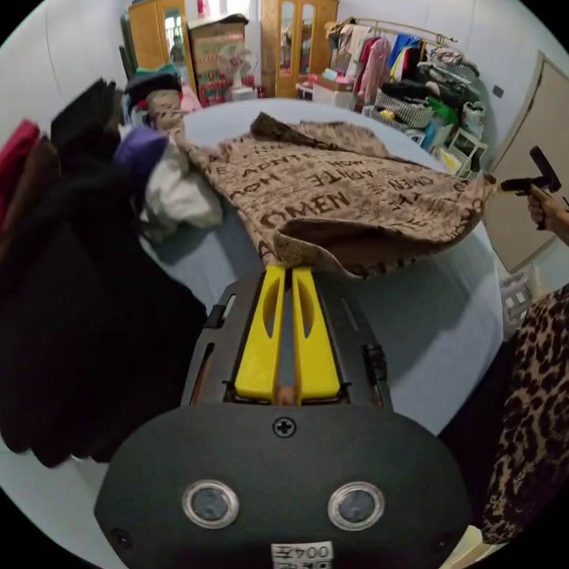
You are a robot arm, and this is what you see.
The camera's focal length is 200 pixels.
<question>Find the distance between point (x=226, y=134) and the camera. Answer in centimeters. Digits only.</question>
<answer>45.4</answer>
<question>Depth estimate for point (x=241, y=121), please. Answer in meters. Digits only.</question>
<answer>0.503</answer>
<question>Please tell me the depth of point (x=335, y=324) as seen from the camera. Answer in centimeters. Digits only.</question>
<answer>8.5</answer>
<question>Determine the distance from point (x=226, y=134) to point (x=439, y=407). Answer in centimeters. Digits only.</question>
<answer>74.7</answer>
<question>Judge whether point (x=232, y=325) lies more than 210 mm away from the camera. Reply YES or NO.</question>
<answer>NO.</answer>
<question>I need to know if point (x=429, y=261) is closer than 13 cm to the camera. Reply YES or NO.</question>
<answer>NO.</answer>
